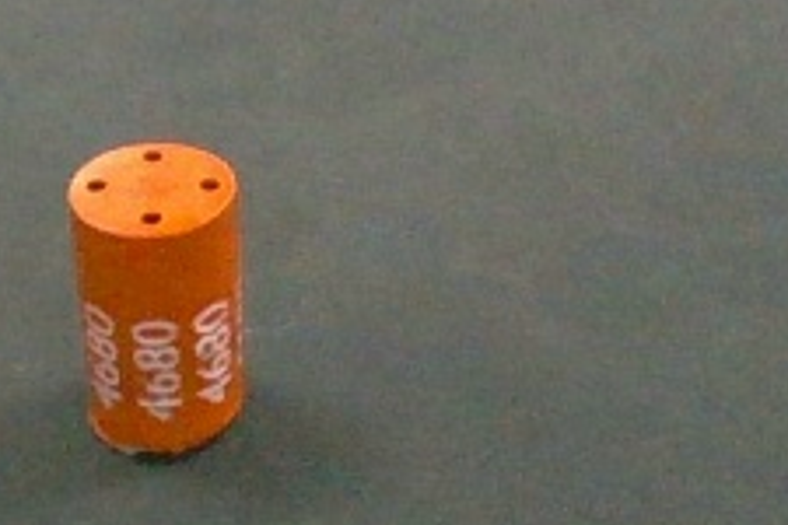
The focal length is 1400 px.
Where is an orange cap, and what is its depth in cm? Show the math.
Position in the image: (155, 302)
Edges: (150, 141), (168, 455)
Span in the image = √((168 − 150)² + (455 − 141)²) = 315 px
Real span ≈ 8.8 cm
Distance from the camera = focal length × real span / span in the image = 1400 × 8.8 / 315 = 39.1 cm
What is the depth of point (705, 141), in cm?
55.5
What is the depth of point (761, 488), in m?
0.39
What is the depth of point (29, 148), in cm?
54.9
